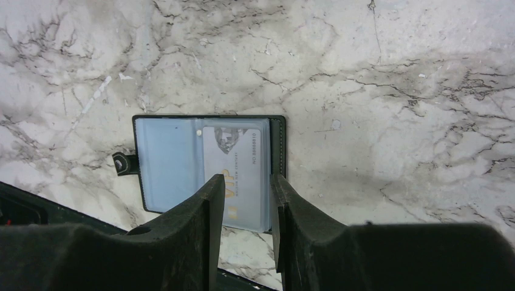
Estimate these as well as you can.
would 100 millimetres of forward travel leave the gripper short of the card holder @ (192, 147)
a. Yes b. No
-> b
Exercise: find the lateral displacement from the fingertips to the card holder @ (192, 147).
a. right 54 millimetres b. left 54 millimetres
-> b
